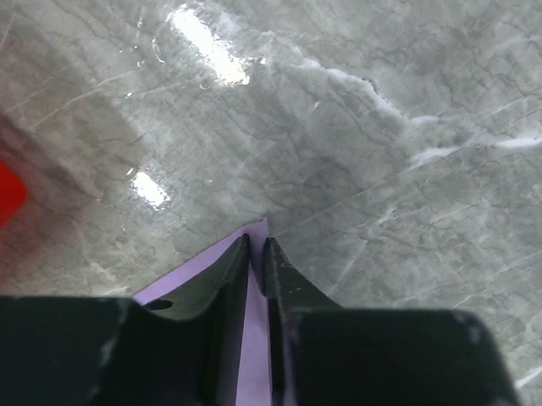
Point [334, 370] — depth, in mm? 30 millimetres
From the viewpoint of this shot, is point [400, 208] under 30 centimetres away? yes
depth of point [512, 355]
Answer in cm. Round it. 18 centimetres
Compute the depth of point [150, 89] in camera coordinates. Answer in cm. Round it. 13 centimetres
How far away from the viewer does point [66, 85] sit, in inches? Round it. 5 inches
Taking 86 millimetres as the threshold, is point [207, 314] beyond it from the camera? no
